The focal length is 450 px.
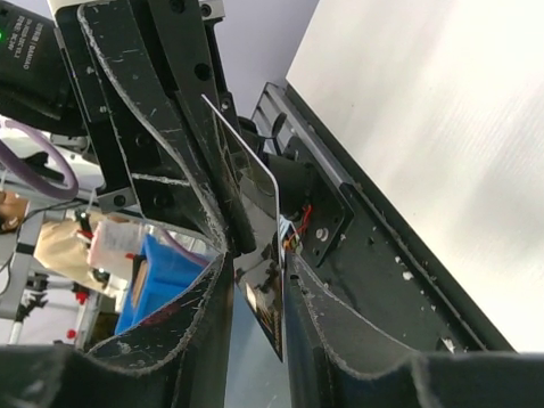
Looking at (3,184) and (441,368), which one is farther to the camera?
(3,184)

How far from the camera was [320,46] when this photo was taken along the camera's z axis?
59.6 cm

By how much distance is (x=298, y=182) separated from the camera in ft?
1.58

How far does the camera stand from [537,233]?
0.819ft

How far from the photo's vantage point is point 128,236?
3.283 ft

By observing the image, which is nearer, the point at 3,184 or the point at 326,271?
the point at 326,271

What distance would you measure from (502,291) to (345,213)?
0.585ft

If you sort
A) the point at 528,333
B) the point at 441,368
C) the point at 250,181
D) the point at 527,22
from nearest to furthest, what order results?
the point at 441,368, the point at 250,181, the point at 528,333, the point at 527,22

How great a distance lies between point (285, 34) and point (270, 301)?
2.087 ft

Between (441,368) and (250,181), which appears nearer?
(441,368)

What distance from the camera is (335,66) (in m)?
0.54

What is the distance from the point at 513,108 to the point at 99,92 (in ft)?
0.81

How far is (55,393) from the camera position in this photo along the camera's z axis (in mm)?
31

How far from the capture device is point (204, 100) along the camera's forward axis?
182 millimetres

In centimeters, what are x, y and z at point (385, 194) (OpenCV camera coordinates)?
(9.8, -0.8, 38.7)

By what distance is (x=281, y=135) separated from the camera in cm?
62.0

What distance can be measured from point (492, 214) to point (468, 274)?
41 mm

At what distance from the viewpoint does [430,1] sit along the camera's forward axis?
0.39m

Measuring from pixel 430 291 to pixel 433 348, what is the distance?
0.126ft

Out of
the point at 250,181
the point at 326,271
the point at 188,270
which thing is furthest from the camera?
the point at 188,270

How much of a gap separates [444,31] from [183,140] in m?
0.29

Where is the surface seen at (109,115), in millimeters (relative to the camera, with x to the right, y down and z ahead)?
(-72, -39, 198)

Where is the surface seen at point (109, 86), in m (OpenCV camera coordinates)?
(-0.070, -0.051, 0.192)
